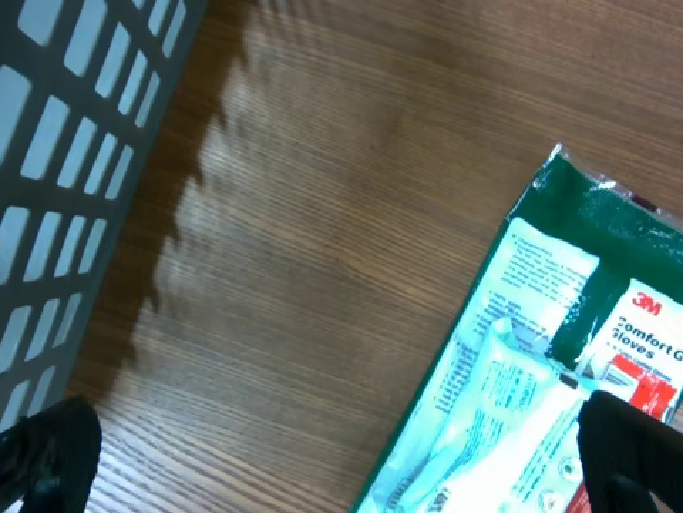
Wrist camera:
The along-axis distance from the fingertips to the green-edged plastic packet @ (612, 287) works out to 15.0 cm.
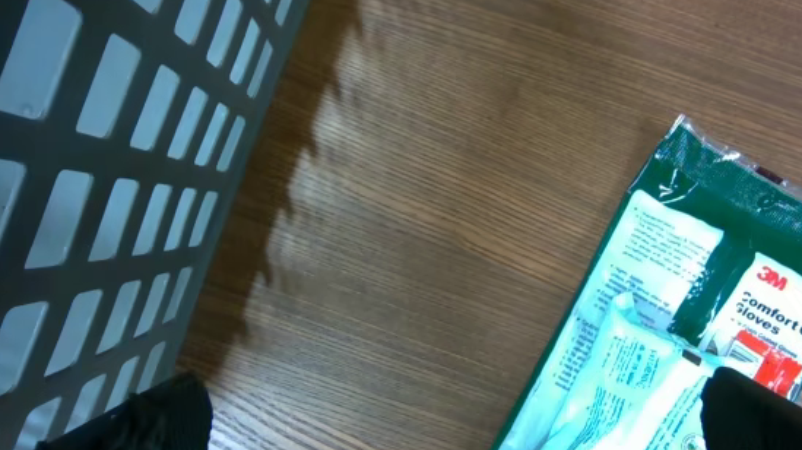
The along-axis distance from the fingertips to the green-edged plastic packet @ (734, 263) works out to 14.9 cm.
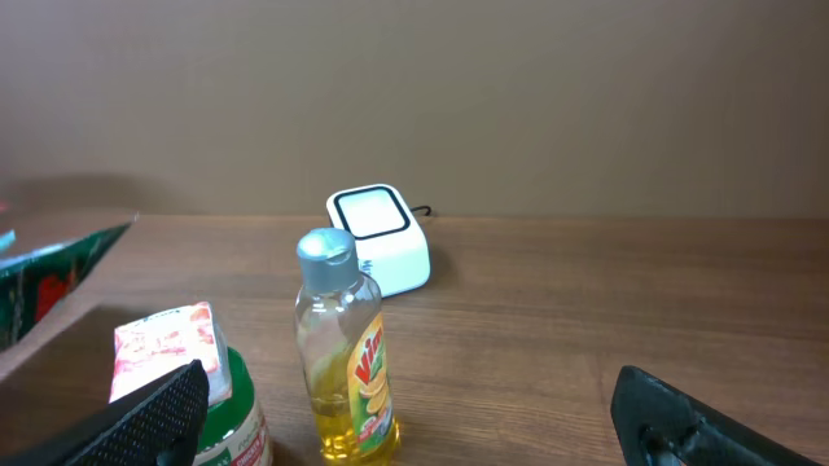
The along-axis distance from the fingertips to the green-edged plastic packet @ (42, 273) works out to 23.9 cm.
